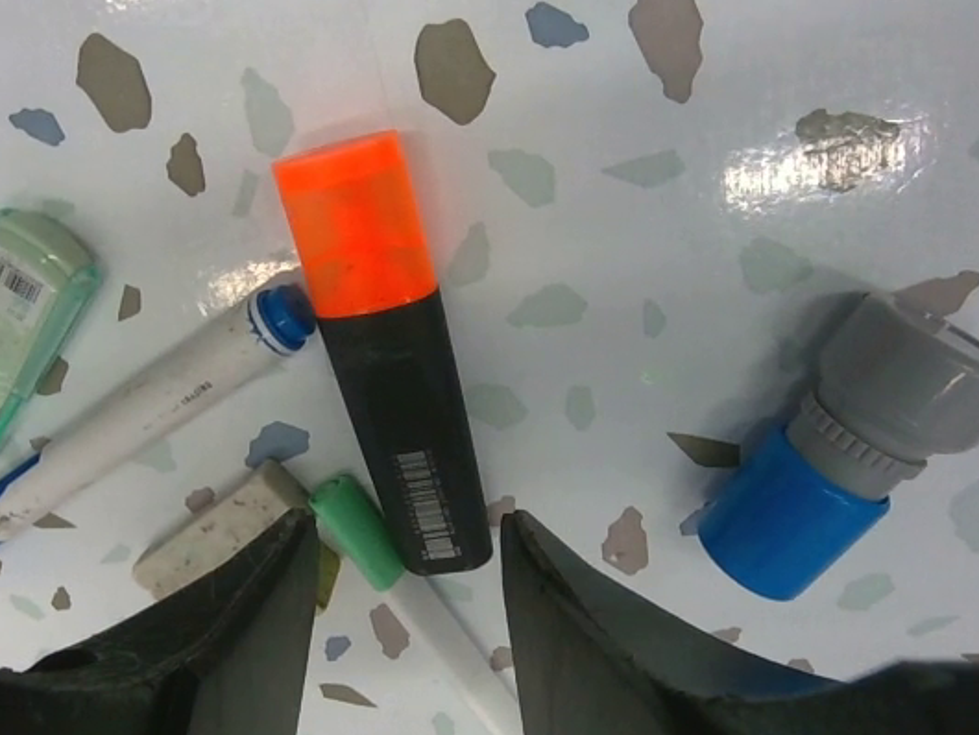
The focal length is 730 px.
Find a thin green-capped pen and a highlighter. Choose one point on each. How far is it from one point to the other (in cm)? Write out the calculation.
Thin green-capped pen: at (357, 529), depth ≈ 18.7 cm
Highlighter: at (383, 361), depth ≈ 15.6 cm
Offset in the image plane ≈ 4.1 cm
Depth offset = 18.7 − 15.6 = 3.1 cm
Distance = √(offset in the image plane² + depth offset²) = √(4.1² + 3.1²) = 5.1 cm
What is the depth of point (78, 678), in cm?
6.4
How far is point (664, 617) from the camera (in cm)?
8.9
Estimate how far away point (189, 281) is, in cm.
16.9
